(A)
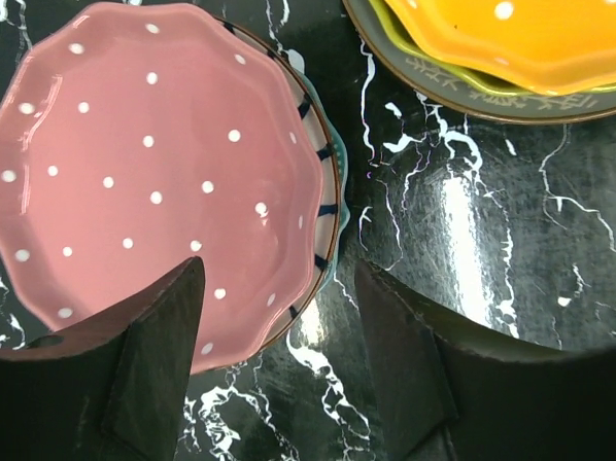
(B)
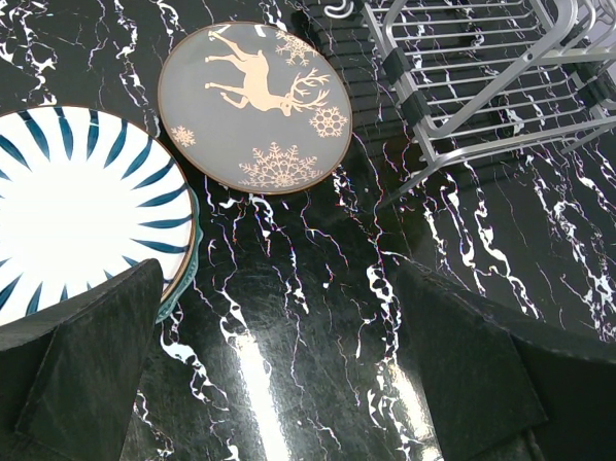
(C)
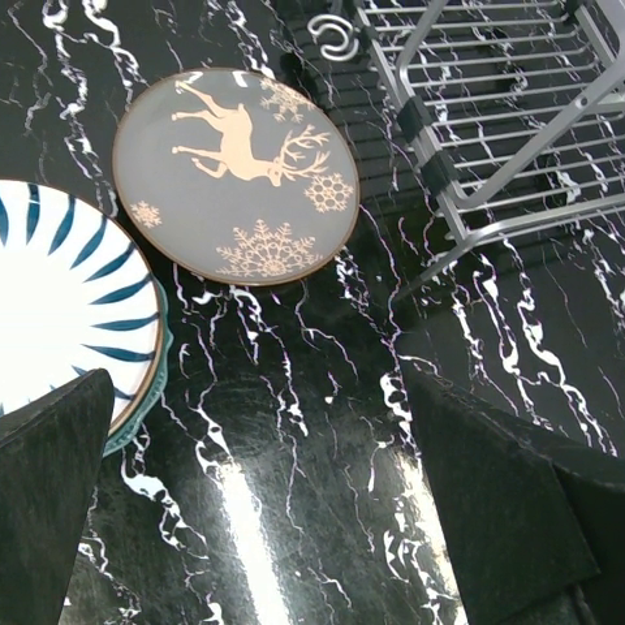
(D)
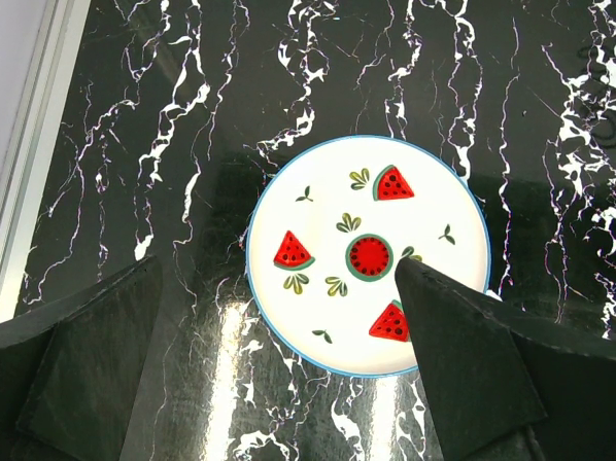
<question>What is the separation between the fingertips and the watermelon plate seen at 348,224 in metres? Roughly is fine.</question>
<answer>~0.22 m</answer>
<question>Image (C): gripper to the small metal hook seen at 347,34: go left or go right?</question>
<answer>right</answer>
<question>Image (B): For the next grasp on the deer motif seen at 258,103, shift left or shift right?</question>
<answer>left</answer>
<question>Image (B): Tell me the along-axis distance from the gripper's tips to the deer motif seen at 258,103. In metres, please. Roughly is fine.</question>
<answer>~0.31 m</answer>
